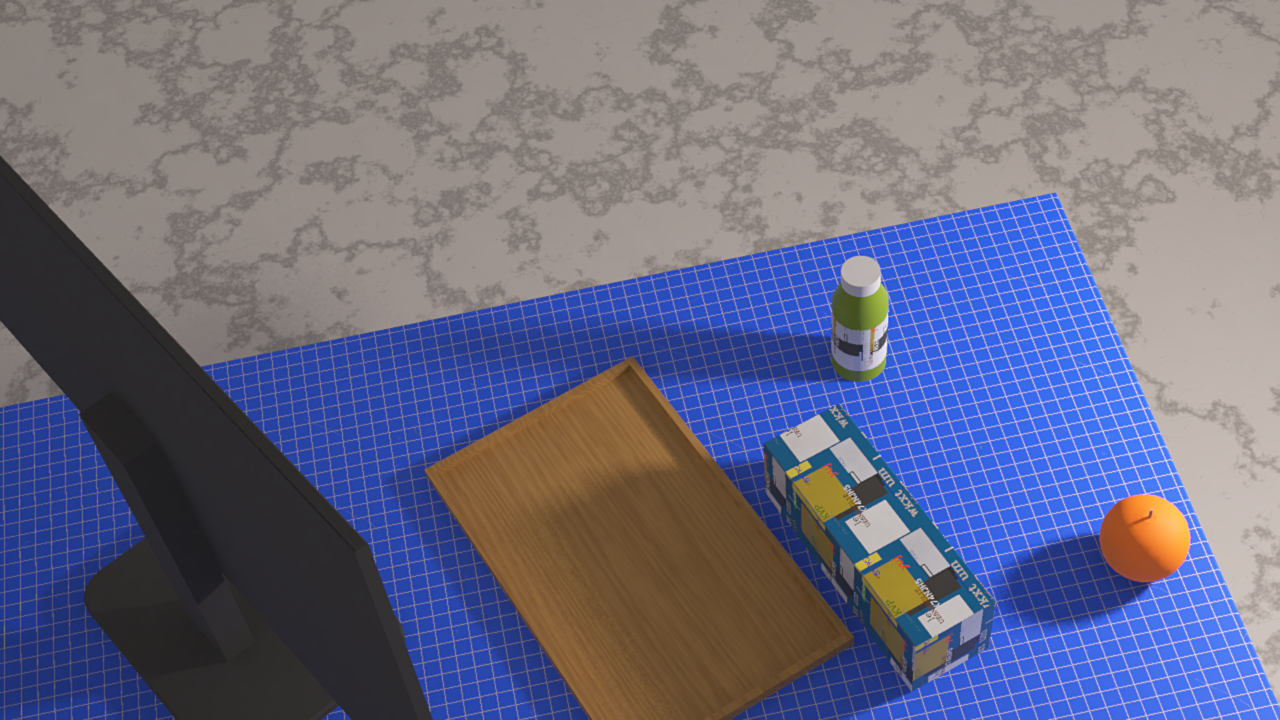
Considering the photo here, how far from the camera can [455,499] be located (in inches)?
60.55

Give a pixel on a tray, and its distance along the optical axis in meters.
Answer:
[636,557], 1.495 meters

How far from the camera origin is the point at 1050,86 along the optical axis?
103.79 inches

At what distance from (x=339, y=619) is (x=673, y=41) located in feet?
5.74

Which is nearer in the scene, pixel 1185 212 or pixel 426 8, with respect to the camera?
pixel 1185 212

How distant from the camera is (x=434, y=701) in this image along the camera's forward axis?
1440mm

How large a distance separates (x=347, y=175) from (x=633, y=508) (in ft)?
4.06

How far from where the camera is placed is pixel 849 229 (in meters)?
2.52

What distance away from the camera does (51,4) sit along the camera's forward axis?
2.88 meters

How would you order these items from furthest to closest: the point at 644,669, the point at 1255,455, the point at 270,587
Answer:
the point at 1255,455 → the point at 644,669 → the point at 270,587

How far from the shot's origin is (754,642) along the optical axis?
1.45m

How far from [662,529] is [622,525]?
31 millimetres

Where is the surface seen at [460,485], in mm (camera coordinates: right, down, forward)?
(-141, 99, 1545)

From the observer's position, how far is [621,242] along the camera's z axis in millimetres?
2534

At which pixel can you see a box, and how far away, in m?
[878,547], 1.406 m

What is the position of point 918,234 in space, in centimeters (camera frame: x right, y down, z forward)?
(23.6, -10.6, 166.3)

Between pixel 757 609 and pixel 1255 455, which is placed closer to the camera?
pixel 757 609

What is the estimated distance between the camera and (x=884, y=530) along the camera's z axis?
4.640 feet

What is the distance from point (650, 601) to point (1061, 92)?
1393 millimetres
